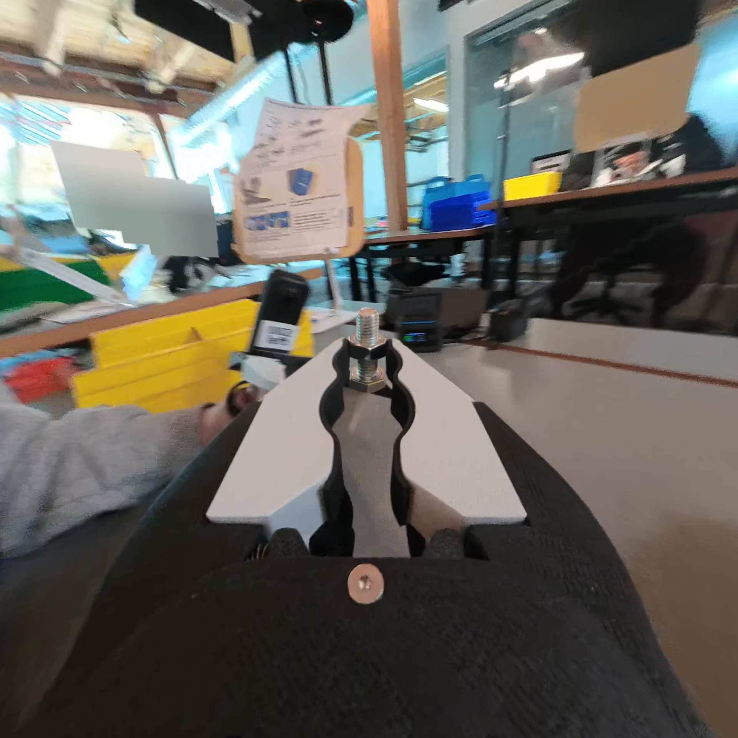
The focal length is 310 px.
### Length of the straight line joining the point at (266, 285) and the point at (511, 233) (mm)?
Approx. 1956 mm

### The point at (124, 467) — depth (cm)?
Approx. 27.8 cm

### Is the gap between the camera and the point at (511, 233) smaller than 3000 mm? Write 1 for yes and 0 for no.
1

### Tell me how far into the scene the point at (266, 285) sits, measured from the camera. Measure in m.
Approx. 0.299 m

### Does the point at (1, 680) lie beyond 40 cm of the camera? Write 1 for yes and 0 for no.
0

